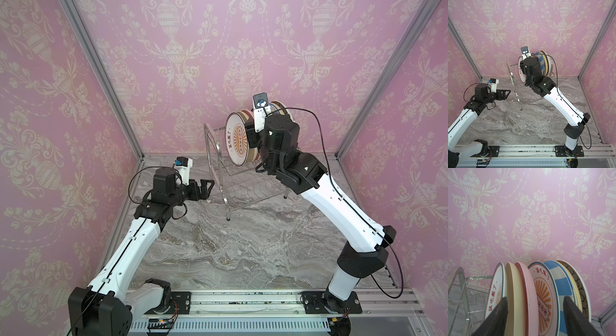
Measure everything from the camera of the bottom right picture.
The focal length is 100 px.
How far must I push the gripper forward so the fingertips line up with the sunburst plate at <543, 291>? No need to be exact. Tell me briefly. Around 12 centimetres forward.
How much space is there between your fingertips and the cream plate at <514, 281>? No need to be exact. Tell me briefly. Estimated at 9 centimetres.
Where does the sunburst plate at <543, 291> sit, left or right, with respect to the gripper? Tell me briefly. right
